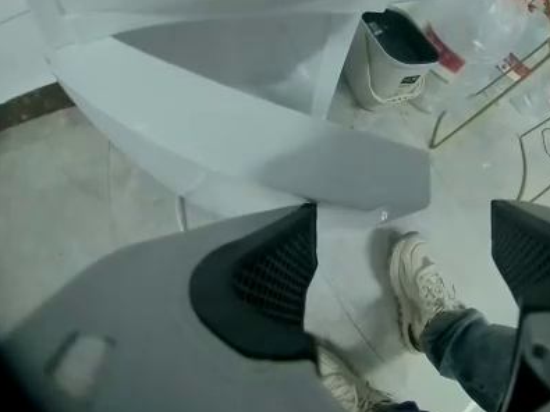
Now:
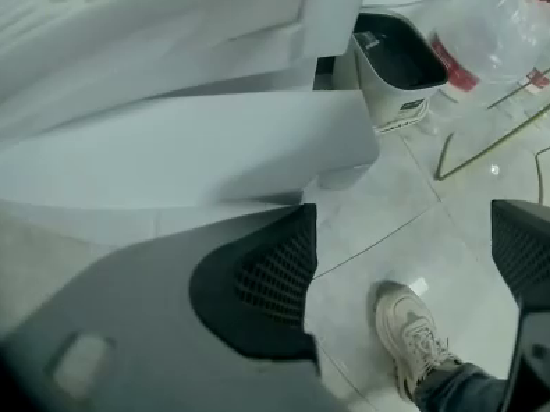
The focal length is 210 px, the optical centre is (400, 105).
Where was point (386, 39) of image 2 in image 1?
[388, 30]
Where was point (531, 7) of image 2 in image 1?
[505, 2]
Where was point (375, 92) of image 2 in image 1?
[381, 67]
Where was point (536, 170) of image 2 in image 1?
[520, 150]
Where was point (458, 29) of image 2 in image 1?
[447, 21]
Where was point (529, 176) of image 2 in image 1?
[514, 154]
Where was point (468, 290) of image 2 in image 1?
[461, 244]
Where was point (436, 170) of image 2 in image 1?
[430, 140]
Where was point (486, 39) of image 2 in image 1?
[470, 27]
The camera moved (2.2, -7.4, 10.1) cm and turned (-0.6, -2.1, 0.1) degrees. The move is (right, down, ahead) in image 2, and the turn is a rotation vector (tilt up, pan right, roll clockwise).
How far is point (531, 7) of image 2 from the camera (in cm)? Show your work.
In image 1: (505, 2)
Lens distortion: too large to triangulate
Estimated depth ~ 37.3 cm
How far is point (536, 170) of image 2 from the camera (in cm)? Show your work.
In image 1: (520, 150)
Lens distortion: too large to triangulate
Estimated depth ~ 77.4 cm
